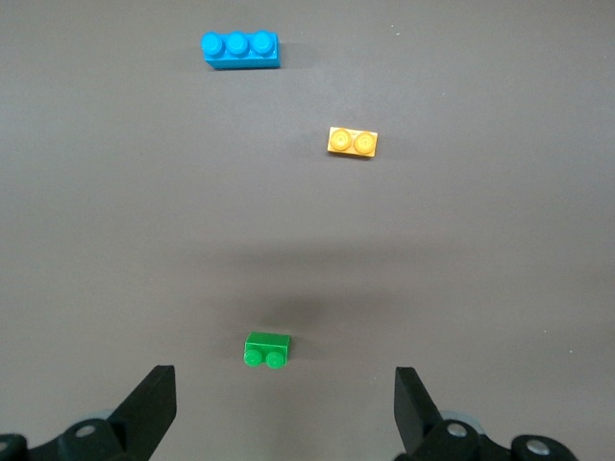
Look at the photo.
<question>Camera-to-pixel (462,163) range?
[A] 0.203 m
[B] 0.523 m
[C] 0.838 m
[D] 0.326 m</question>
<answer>[B]</answer>
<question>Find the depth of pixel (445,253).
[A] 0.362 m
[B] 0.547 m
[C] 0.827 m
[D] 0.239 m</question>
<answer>[B]</answer>
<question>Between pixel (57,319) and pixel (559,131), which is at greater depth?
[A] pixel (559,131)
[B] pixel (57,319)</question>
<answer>[B]</answer>
